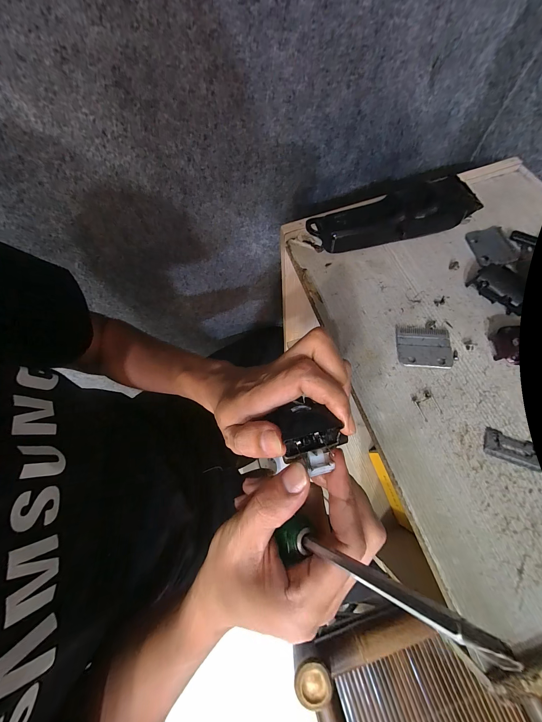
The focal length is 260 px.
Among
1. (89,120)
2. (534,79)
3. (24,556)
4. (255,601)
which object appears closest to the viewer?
(255,601)

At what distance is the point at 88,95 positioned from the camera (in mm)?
244

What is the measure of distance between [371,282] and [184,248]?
320mm

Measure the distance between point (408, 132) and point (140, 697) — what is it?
2.348 ft

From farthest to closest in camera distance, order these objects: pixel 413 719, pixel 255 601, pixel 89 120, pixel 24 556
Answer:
pixel 413 719, pixel 89 120, pixel 24 556, pixel 255 601

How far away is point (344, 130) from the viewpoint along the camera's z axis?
1.147 feet

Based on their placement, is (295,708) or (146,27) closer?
(146,27)

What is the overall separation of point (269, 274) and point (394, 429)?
439 mm

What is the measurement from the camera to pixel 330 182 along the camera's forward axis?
40.9 cm

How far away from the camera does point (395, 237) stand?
26.9 cm

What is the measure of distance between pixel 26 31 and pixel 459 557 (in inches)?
20.39

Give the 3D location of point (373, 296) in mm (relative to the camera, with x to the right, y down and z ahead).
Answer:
(105, -67, 261)

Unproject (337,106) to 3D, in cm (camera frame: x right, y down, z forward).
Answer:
(8.4, -32.1, 32.0)

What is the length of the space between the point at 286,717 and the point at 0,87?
1665 millimetres

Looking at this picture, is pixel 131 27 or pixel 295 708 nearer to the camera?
pixel 131 27

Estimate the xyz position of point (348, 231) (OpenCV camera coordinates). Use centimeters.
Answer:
(7.9, -13.2, 25.8)

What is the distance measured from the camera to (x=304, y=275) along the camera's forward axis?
27.6 cm

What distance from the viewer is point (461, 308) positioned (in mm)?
247

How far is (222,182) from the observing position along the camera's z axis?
14.15 inches

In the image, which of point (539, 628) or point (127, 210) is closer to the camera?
point (539, 628)

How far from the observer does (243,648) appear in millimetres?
1133

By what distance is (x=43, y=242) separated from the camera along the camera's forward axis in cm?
35.3

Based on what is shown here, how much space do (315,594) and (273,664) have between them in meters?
1.466
